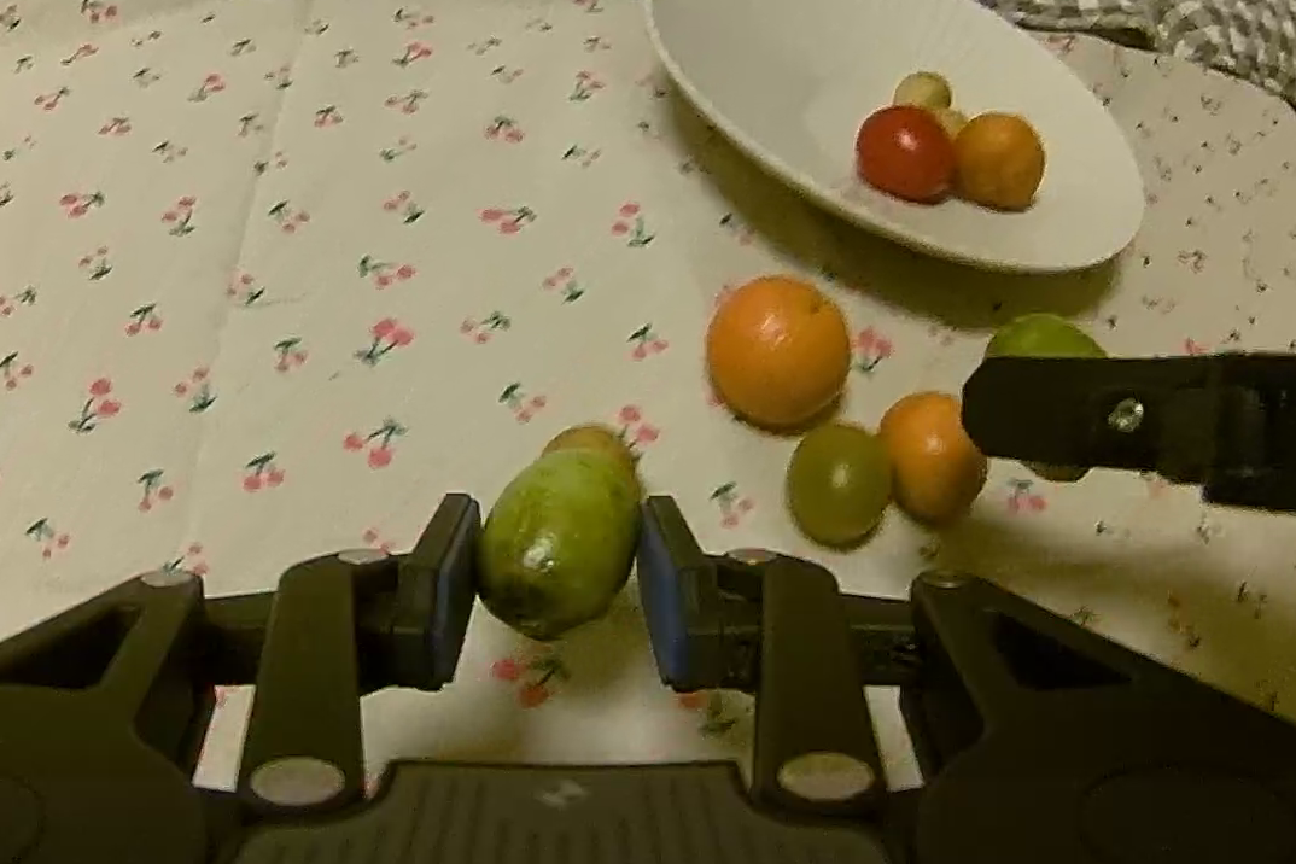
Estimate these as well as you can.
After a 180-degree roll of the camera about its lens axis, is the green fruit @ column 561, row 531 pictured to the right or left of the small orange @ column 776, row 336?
right
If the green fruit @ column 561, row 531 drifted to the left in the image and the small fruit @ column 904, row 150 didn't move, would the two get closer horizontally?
no
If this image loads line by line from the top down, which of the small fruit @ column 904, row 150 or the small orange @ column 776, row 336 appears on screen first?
the small fruit
